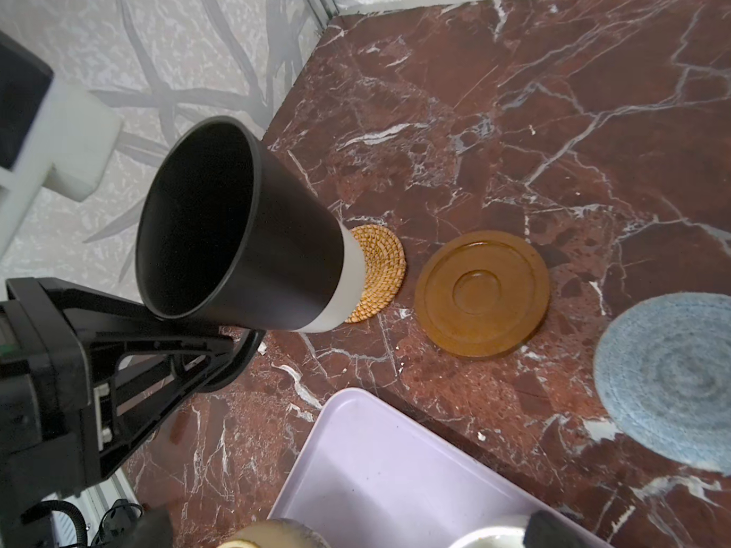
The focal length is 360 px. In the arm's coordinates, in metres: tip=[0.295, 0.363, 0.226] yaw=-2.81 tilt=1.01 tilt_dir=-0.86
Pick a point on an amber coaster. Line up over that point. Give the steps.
Amber coaster: at (481, 286)
Where the gripper would land: (487, 506)
Gap right in the image: about 0.023 m
Gap up in the image: about 0.160 m
Image right, in the arm's axes = (cos(yaw), sin(yaw)) = (cos(-2.81), sin(-2.81)) = (-0.946, -0.326)
Image up, in the arm's axes = (-sin(yaw), cos(yaw)) = (0.326, -0.946)
Move = gap right * image right + gap up * image up = 0.023 * (-0.946, -0.326) + 0.160 * (0.326, -0.946) = (0.030, -0.159) m
New position = tip + move = (0.295, 0.363) + (0.030, -0.159) = (0.325, 0.204) m
Distance to move = sqrt(0.030^2 + (-0.159)^2) = 0.162 m
Lined up before the move (within 0.02 m)? 0.162 >= 0.02, so no
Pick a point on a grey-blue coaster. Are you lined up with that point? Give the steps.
Grey-blue coaster: at (715, 383)
Where the gripper would land: (487, 506)
Gap right in the image: about 0.145 m
Gap up in the image: about 0.063 m
Image right, in the arm's axes = (cos(yaw), sin(yaw)) = (cos(-2.81), sin(-2.81)) = (-0.946, -0.326)
Image up, in the arm's axes = (-sin(yaw), cos(yaw)) = (0.326, -0.946)
Move = gap right * image right + gap up * image up = 0.145 * (-0.946, -0.326) + 0.063 * (0.326, -0.946) = (-0.117, -0.107) m
New position = tip + move = (0.295, 0.363) + (-0.117, -0.107) = (0.178, 0.256) m
Distance to move = sqrt((-0.117)^2 + (-0.107)^2) = 0.159 m
Lined up (within 0.02 m)? 0.159 >= 0.02, so no
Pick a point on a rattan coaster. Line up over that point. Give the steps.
Rattan coaster: at (379, 242)
Where the gripper would land: (487, 506)
Gap right in the image: about -0.069 m
Gap up in the image: about 0.238 m
Image right, in the arm's axes = (cos(yaw), sin(yaw)) = (cos(-2.81), sin(-2.81)) = (-0.946, -0.326)
Image up, in the arm's axes = (-sin(yaw), cos(yaw)) = (0.326, -0.946)
Move = gap right * image right + gap up * image up = -0.069 * (-0.946, -0.326) + 0.238 * (0.326, -0.946) = (0.143, -0.203) m
New position = tip + move = (0.295, 0.363) + (0.143, -0.203) = (0.438, 0.160) m
Distance to move = sqrt(0.143^2 + (-0.203)^2) = 0.248 m
Lined up before the move (within 0.02 m)? 0.248 >= 0.02, so no
